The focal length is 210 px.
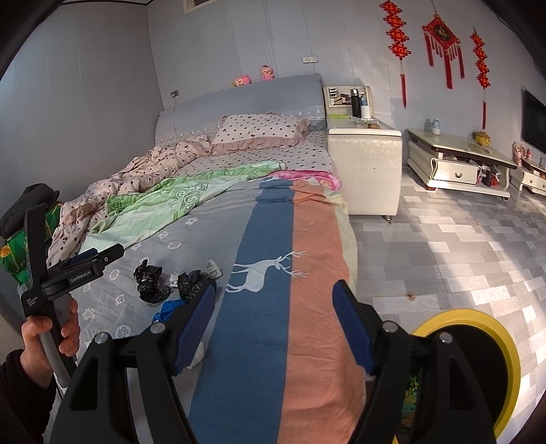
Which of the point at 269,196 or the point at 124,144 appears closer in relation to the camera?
the point at 269,196

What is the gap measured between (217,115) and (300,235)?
77.10 inches

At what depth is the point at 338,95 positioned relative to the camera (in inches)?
64.04

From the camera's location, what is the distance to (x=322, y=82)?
68.41 inches

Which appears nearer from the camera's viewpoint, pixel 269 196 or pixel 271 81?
pixel 269 196

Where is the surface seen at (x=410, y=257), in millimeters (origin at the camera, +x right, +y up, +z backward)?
(777, -140, -996)

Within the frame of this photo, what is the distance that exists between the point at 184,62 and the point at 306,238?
2.770 metres

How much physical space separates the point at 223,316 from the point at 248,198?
1.470ft

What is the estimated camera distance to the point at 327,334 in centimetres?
29.2

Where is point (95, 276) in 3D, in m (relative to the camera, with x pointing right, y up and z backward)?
(-0.191, -0.047, -0.162)

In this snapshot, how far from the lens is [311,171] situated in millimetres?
955

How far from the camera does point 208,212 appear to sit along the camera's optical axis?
27.99 inches

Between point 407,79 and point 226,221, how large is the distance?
238.2cm

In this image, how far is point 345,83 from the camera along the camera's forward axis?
5.524ft

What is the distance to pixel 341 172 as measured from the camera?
1171 mm

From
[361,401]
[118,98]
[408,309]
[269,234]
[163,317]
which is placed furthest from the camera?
[118,98]

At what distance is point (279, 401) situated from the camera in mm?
212
